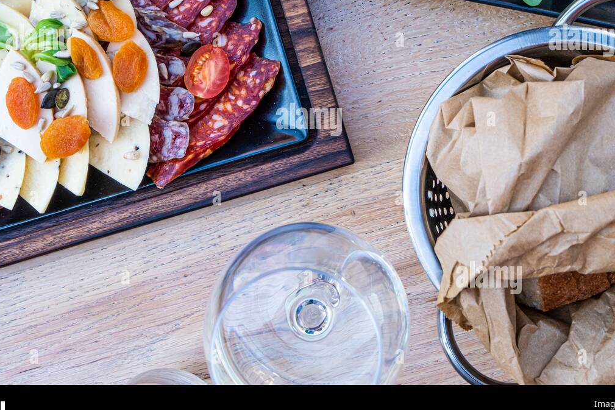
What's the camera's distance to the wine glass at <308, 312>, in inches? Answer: Estimated at 18.4 inches.
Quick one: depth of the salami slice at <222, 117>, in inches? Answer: Close to 19.1 inches.
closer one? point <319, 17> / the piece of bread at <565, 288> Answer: The piece of bread at <565, 288> is closest.
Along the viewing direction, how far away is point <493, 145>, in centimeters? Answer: Maybe 39.4 centimeters.
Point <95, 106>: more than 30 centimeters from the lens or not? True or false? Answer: True
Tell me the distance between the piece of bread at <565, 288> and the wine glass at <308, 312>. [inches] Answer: The distance is about 5.1 inches.
